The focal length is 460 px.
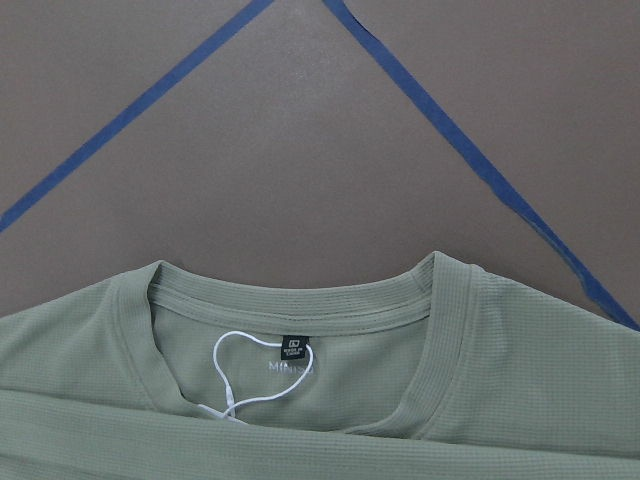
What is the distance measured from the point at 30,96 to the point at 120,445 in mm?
233

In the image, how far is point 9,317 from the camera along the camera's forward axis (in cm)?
29.0

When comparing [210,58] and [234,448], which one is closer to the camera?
[234,448]

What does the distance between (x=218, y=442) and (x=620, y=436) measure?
0.208 m

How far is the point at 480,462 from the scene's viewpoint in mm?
230

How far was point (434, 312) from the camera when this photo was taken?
25.1 centimetres

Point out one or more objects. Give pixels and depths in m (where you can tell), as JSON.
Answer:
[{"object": "looped white string", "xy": [235, 375]}, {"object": "black neck label", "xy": [297, 348], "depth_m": 0.258}]

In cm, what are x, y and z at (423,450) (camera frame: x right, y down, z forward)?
(5.2, 10.8, 23.6)

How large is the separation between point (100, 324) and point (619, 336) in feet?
0.952

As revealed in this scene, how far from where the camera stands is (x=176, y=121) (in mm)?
292

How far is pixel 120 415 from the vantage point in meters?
0.270

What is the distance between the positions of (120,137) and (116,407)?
0.166 metres

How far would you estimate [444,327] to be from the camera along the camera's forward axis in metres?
0.249

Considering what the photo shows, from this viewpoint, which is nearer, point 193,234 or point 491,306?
point 491,306

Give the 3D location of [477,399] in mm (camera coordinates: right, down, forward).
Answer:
(82, 84, 242)

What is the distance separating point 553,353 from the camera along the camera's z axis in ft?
0.785

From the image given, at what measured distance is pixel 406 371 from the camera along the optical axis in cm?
24.9
